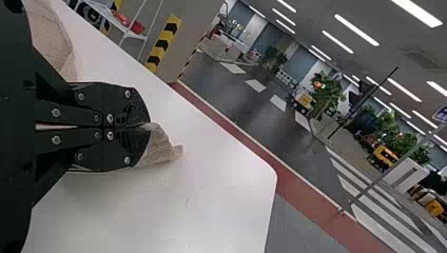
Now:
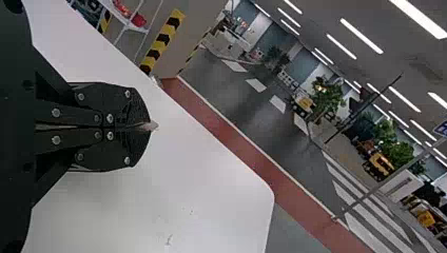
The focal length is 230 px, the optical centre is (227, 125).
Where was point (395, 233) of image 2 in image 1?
[404, 223]
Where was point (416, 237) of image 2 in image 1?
[426, 227]
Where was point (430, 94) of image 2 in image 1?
[429, 83]
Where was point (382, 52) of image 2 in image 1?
[378, 44]
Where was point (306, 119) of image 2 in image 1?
[307, 116]
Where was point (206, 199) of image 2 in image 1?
[215, 175]
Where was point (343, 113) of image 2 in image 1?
[343, 107]
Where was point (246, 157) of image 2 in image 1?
hidden
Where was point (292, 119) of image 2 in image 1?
[293, 117]
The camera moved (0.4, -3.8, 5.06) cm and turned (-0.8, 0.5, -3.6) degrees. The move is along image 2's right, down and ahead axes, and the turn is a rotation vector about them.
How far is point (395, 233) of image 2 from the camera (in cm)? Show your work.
In image 1: (404, 223)
Lens distortion: small
With the camera's turn undone = (404, 223) rotated by (0.8, -0.5, 3.6) degrees = (393, 229)
Shift in y = 229 - 233 = -4 px, too small to triangulate
Depth ~ 434.7 cm
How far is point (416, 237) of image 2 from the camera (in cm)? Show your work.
In image 1: (426, 227)
Lens distortion: small
With the camera's turn undone = (426, 227) rotated by (0.8, -0.5, 3.6) degrees = (415, 234)
Shift in y = 234 - 237 = -3 px, too small to triangulate
Depth ~ 511.9 cm
